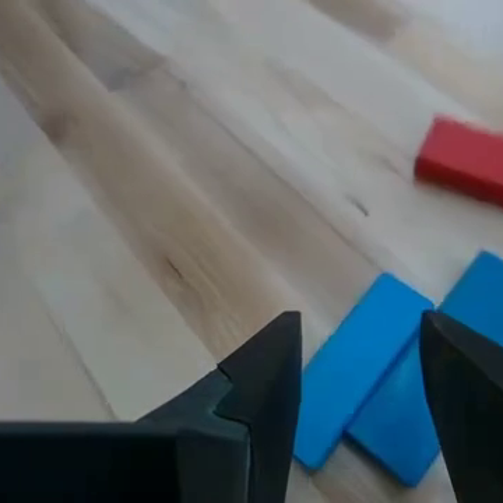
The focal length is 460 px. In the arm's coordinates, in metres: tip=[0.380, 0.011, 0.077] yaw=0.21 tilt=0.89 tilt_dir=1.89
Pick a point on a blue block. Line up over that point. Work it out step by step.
Blue block: at (351, 363)
Going straight down, the gripper lands at: (369, 391)
Offset right in the picture ≈ -0.006 m
Offset up in the picture ≈ 0.009 m
Picture right, in the arm's axes = (cos(yaw), sin(yaw)) = (cos(0.21), sin(0.21)) = (0.978, 0.208)
Picture up, in the arm's axes = (-sin(yaw), cos(yaw)) = (-0.208, 0.978)
Move = offset right × picture right + offset up × picture up = -0.006 × (0.978, 0.208) + 0.009 × (-0.208, 0.978) = (-0.008, 0.008) m
Target = tip + move = (0.380, 0.011) + (-0.008, 0.008) = (0.372, 0.019) m
Length of the move = √((-0.008)² + 0.008²) = 0.011 m
Lined up already (within 0.02 m)? 0.011 < 0.02, so yes
